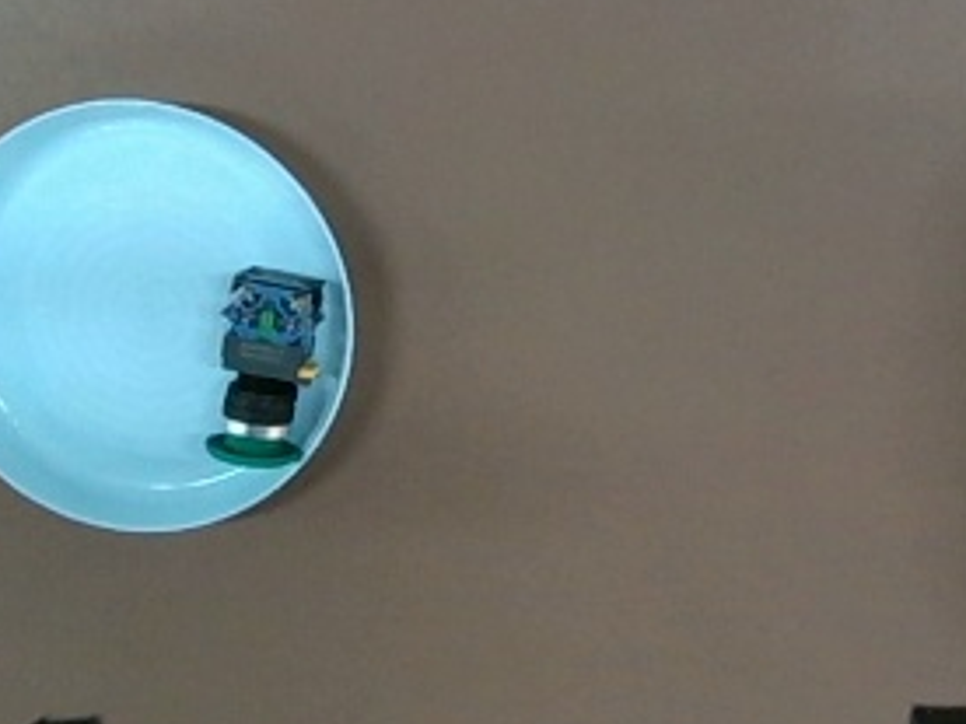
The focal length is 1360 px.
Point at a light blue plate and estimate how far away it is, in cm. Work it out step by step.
Pixel: (50, 386)
Opposite edges: (136, 99), (136, 529)
Apparent size = 529 - 99 = 430 px
Actual size ≈ 18.3 cm
Distance = focal length * actual size / apparent size = 1360 * 18.3 / 430 = 57.9 cm
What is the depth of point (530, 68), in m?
0.559
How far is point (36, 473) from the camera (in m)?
0.579
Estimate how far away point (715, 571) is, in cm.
58.6
